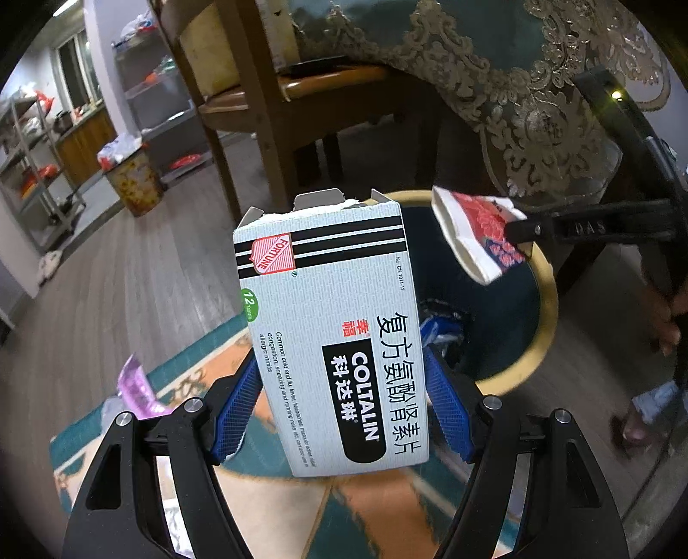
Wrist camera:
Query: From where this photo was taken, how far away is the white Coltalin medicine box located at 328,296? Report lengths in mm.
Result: about 100 millimetres
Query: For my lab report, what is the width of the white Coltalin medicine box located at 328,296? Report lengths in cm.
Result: about 6.7 centimetres
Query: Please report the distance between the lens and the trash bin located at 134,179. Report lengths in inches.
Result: about 31.5 inches
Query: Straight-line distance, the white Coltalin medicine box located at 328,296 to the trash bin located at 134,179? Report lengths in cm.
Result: about 122.4 centimetres
